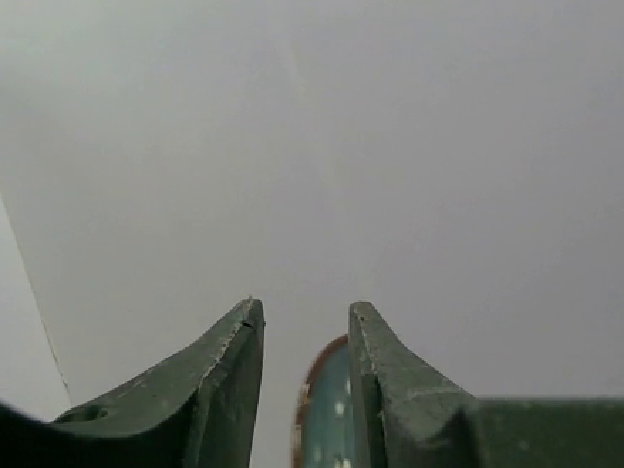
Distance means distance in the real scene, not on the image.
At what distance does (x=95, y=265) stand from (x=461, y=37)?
433 millimetres

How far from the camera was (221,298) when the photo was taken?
22.05 inches

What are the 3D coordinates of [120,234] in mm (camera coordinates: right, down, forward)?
(-203, 0, 595)

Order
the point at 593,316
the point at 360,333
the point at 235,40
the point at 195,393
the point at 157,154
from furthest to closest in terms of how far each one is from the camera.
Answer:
the point at 157,154, the point at 235,40, the point at 593,316, the point at 360,333, the point at 195,393

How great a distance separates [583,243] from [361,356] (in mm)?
391

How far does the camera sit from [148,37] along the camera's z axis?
1.846 feet

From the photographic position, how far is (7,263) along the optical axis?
0.622 m

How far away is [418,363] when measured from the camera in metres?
0.098

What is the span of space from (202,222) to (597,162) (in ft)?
1.178

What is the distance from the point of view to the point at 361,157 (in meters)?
0.498

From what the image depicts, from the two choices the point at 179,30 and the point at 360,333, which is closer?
the point at 360,333

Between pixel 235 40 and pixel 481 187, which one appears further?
pixel 235 40

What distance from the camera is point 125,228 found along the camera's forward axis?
0.591 m

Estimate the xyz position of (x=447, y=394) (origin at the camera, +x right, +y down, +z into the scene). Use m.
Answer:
(0.019, 0.023, 0.079)

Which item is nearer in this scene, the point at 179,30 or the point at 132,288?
the point at 179,30

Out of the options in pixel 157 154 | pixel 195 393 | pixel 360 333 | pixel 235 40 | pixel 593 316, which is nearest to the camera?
pixel 195 393

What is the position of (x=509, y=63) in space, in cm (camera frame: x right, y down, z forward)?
(15.8, -13.6, 44.4)

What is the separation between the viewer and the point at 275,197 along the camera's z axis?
531 millimetres

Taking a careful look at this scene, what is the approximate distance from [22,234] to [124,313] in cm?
15.9

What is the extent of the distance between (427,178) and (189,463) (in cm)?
42.9

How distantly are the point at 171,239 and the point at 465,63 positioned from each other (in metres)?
0.328

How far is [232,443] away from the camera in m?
0.099

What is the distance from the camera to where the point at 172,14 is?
1.809 ft
